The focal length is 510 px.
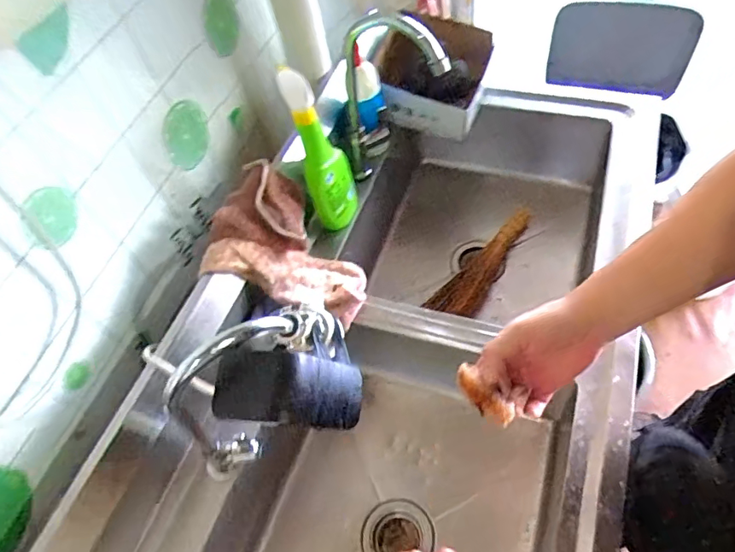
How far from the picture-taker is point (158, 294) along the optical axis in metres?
0.797

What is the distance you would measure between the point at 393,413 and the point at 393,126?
0.570 meters

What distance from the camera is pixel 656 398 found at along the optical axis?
1.433m

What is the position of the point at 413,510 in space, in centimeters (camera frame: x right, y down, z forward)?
(7.4, 37.4, 81.5)

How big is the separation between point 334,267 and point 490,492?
46.1cm

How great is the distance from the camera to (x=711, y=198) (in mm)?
443

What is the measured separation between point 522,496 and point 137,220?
734 mm

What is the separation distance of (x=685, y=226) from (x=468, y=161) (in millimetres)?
765

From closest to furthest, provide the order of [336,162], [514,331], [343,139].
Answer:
1. [514,331]
2. [336,162]
3. [343,139]

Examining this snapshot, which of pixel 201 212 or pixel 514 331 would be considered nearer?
pixel 514 331

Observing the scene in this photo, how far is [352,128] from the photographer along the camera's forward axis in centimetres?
89.1

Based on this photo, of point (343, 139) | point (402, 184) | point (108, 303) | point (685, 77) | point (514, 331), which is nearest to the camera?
point (514, 331)

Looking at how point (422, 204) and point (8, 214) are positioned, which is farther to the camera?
point (422, 204)

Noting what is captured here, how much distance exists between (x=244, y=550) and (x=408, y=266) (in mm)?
626

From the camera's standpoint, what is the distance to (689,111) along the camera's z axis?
142.4cm

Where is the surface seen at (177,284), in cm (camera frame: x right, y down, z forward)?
(-30.4, 1.3, 84.1)

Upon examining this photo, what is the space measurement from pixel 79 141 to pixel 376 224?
2.421 ft

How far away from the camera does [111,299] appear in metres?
0.713

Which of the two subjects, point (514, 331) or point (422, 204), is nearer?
point (514, 331)

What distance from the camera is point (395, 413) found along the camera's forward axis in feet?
2.946

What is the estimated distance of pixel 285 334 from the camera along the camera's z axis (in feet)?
1.750

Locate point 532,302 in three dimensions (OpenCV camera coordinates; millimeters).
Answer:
(339, 55, 1035)

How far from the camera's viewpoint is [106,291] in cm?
69.9
